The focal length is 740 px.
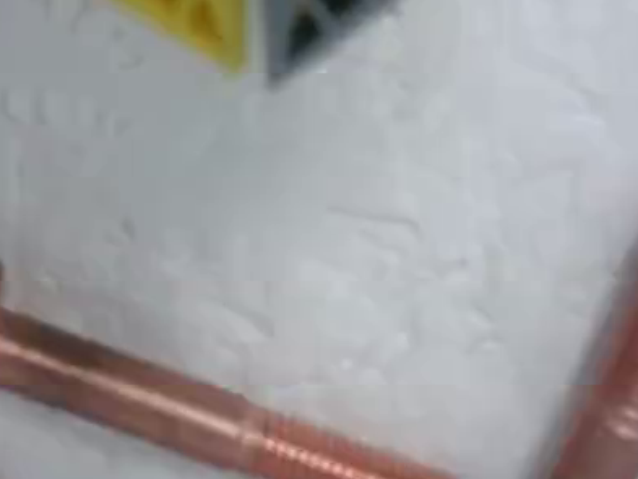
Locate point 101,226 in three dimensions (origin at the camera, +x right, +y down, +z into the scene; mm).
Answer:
(-44, -3, 147)

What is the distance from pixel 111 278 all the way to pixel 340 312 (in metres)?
0.048

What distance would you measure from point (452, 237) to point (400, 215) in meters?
0.012

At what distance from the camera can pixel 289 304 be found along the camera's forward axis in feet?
0.502

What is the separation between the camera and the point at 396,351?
0.157 meters

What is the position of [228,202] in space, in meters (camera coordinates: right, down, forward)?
(-0.019, -0.008, 0.150)

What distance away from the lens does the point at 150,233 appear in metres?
0.149

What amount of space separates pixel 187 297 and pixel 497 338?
2.54 inches

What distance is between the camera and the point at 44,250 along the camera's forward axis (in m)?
0.146

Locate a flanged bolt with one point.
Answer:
(169,400)

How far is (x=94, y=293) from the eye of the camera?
5.85 inches

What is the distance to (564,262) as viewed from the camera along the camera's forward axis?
0.159 meters

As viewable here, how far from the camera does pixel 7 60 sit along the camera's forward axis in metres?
0.142

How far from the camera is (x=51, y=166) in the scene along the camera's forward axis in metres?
0.145
